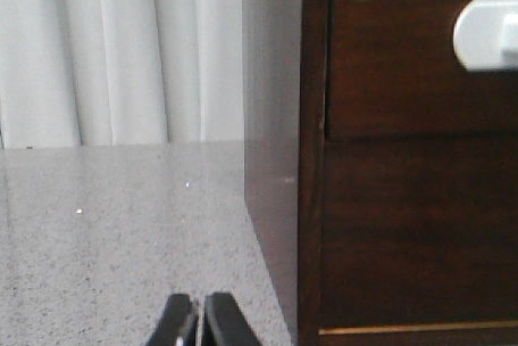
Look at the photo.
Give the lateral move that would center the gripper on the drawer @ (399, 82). Best guess: 0.096 metres right.
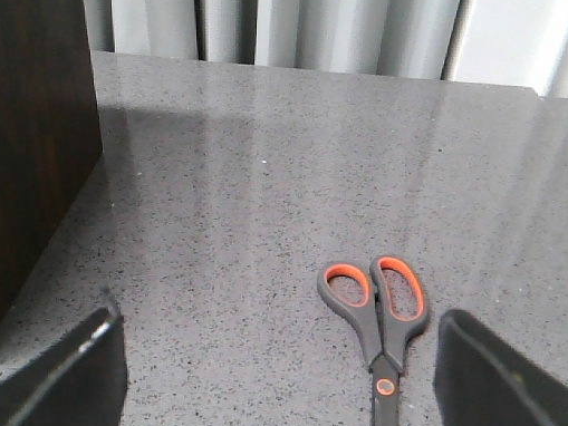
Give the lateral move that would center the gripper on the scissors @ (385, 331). Best guess: 0.066 metres right.
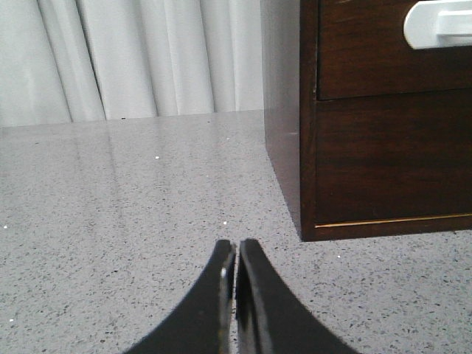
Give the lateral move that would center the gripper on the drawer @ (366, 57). Best guess: 0.091 metres right.
